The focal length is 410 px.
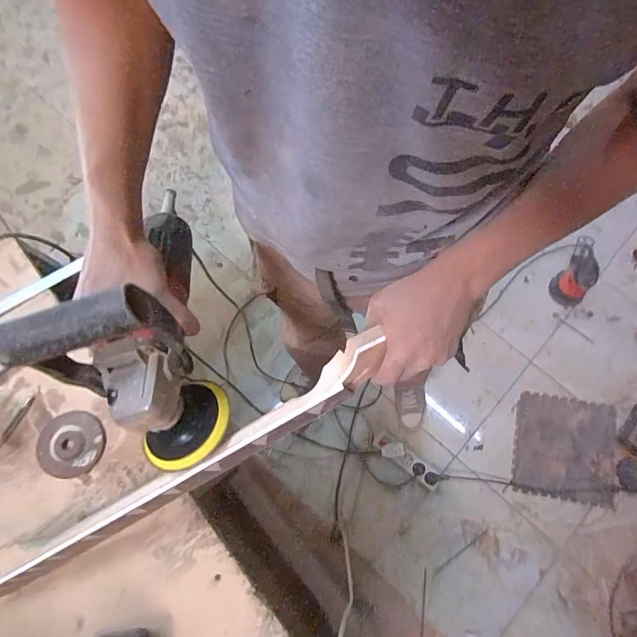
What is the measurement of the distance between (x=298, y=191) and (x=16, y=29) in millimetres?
2047

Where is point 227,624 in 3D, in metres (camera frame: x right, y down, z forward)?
(-0.110, 0.380, 0.494)

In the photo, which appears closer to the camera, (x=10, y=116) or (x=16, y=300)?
(x=16, y=300)

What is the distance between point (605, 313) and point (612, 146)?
1210 millimetres

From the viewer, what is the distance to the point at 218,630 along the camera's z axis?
493 millimetres

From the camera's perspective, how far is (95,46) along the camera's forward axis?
0.375 metres

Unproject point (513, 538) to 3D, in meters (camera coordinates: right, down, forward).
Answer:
(0.570, 0.643, 1.083)

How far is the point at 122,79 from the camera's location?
38.2 cm

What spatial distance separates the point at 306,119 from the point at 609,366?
137.2 cm

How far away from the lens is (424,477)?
1137mm

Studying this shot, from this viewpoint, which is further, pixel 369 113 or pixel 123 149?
pixel 123 149

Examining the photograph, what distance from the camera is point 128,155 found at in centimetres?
39.9

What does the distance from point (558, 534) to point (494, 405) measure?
1.328ft

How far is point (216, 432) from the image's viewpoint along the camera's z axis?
41.0cm

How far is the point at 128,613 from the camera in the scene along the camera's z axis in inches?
20.45

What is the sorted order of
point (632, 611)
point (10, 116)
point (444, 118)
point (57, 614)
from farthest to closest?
point (10, 116) → point (632, 611) → point (57, 614) → point (444, 118)

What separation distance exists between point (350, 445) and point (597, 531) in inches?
29.63

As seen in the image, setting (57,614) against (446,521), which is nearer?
(57,614)

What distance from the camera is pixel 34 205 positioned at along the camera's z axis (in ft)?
5.066

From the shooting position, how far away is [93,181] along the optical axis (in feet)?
1.291

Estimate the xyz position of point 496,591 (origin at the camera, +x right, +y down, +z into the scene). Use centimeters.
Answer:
(50.6, 77.6, 104.8)

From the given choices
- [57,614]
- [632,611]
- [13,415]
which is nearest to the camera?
[57,614]

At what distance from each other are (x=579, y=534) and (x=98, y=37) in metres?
1.423
